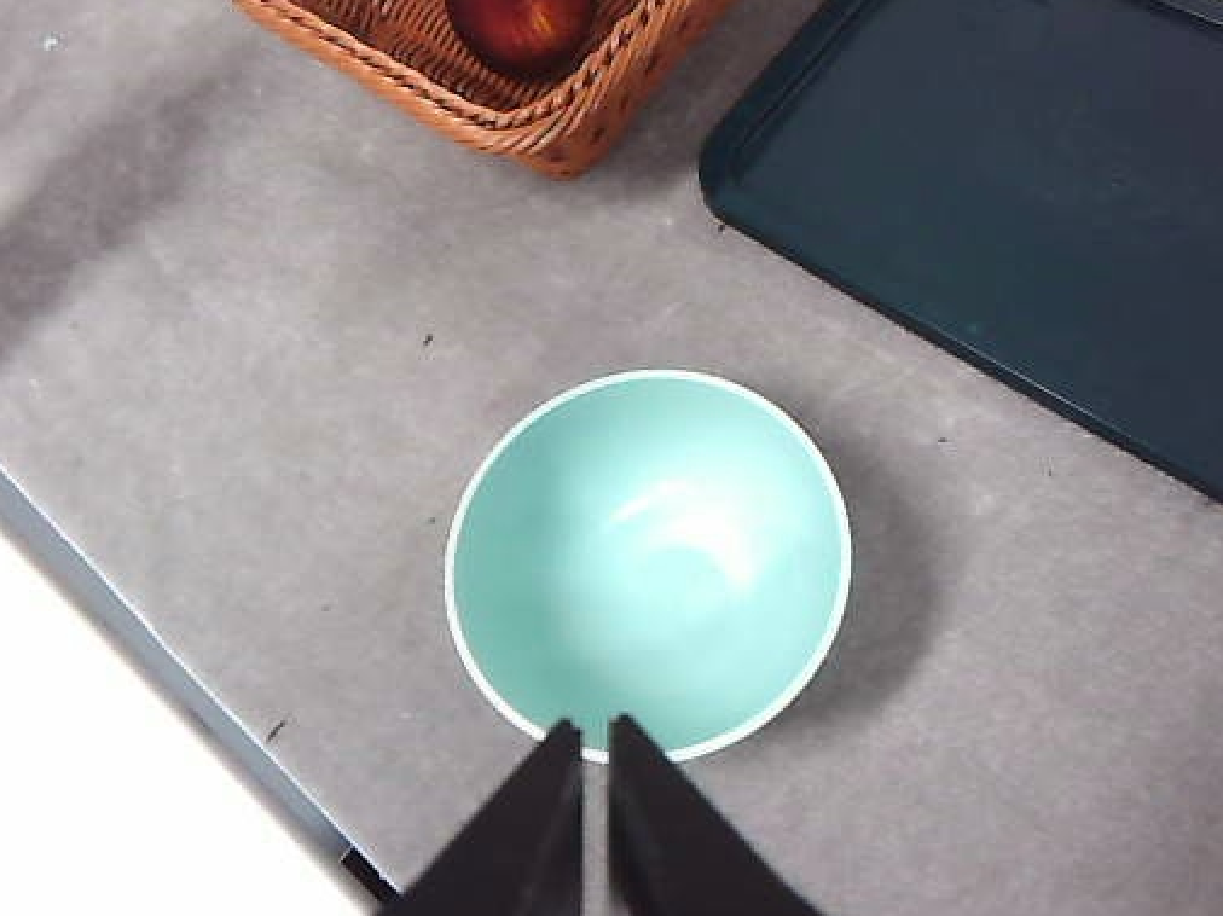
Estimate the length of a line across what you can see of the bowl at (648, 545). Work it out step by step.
Physical span ≈ 11.9 cm
Edges: (445, 565), (849, 565)
Span in pixels = 849 − 445 = 404 px
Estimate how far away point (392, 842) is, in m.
0.359
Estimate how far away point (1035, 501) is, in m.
0.347
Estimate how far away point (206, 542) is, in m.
0.421
